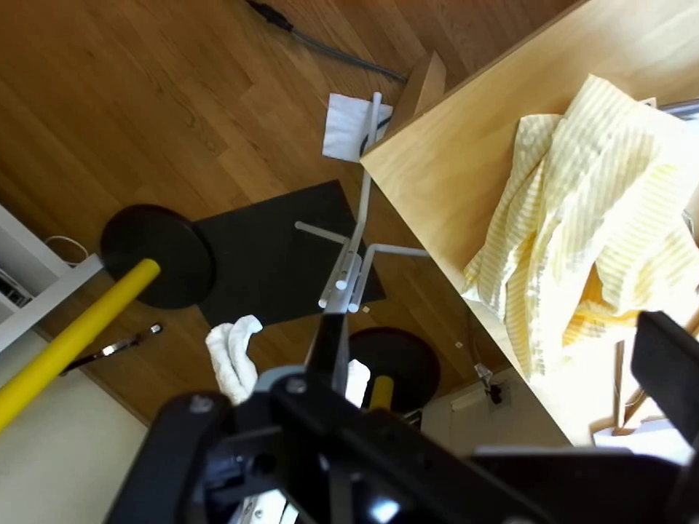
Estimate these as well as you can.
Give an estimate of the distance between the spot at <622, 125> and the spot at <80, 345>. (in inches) 48.1 inches.
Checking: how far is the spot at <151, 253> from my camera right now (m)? 1.648 meters.
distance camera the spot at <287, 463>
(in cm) 11.6 centimeters.
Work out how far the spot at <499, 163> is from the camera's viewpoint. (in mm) 602 millimeters.
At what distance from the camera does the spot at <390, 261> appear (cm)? 156.1 centimeters.
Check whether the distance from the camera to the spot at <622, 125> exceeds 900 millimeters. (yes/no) No.
